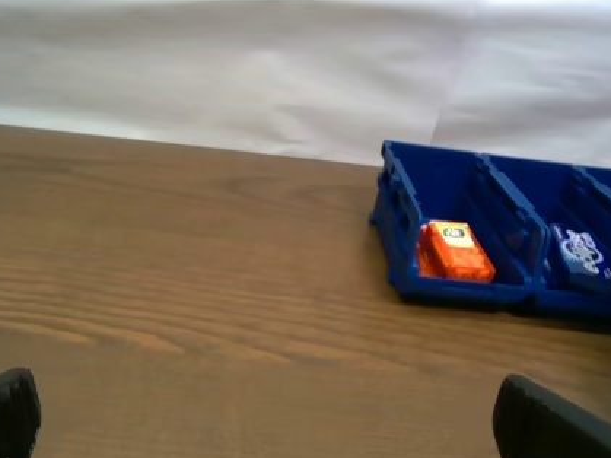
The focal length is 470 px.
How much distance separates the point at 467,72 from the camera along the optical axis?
1.936 ft

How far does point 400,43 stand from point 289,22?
132mm

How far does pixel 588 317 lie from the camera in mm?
414

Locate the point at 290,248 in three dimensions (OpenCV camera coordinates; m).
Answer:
(-0.014, 0.018, 0.439)

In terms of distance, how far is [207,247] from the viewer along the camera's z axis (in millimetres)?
419

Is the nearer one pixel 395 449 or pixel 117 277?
pixel 395 449

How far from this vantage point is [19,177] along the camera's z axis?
46.6 centimetres

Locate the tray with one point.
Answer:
(392, 226)

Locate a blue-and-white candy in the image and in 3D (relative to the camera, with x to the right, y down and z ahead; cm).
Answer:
[584,253], at (22.6, 2.0, 41.0)

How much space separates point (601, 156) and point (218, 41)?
1.737 ft

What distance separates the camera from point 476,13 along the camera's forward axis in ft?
1.812

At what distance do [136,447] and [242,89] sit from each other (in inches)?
17.14

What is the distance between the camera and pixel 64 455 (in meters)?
0.237

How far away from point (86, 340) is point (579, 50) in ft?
2.025

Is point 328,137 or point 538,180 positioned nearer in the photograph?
point 538,180

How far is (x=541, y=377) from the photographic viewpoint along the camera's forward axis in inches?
13.94

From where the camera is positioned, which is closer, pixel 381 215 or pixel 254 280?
pixel 254 280

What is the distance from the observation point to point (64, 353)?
29.2cm

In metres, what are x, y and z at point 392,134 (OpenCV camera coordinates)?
(0.112, -0.122, 0.626)
